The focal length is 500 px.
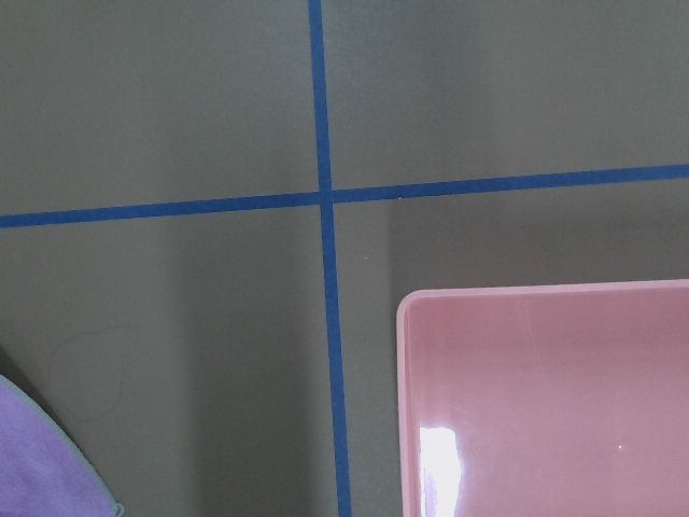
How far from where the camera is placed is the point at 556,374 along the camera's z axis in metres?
0.368

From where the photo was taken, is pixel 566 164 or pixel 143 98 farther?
pixel 143 98

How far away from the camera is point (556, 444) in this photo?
36.6 centimetres

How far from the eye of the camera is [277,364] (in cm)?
38.5

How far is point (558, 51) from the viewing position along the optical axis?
37.4cm

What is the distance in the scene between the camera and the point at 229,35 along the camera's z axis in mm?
392

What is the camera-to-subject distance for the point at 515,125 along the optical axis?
37.6 cm

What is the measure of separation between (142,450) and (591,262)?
37.4 cm

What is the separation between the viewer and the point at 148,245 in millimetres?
394

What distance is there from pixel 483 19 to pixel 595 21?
8.3 centimetres

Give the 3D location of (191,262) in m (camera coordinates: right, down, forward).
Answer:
(-0.122, 0.004, 0.391)

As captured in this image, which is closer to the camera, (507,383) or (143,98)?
(507,383)

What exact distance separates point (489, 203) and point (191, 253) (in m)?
0.234

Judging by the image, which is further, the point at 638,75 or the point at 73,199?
the point at 73,199

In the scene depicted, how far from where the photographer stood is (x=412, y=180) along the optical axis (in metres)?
0.380

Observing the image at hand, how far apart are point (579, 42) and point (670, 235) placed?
0.521ft

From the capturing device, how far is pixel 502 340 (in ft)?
1.217

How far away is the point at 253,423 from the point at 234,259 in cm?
12.9

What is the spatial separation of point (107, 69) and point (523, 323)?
38.2cm

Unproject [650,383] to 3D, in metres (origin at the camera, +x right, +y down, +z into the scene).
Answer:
(0.223, 0.093, 0.362)

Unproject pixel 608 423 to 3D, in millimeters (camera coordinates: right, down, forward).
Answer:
(193, 122, 364)
